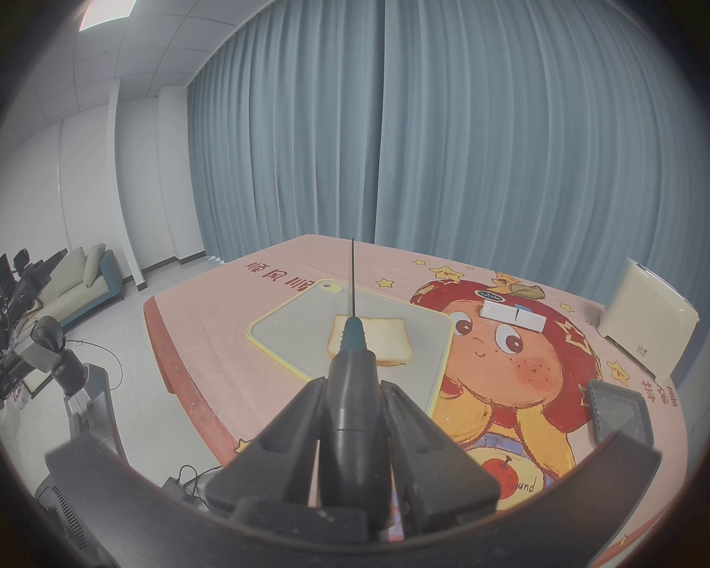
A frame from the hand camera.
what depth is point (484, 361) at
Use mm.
The depth is 205 millimetres.
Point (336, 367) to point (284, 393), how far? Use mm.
Just about 138 millimetres.
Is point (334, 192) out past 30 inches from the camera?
Yes
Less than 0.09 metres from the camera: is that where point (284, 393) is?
No
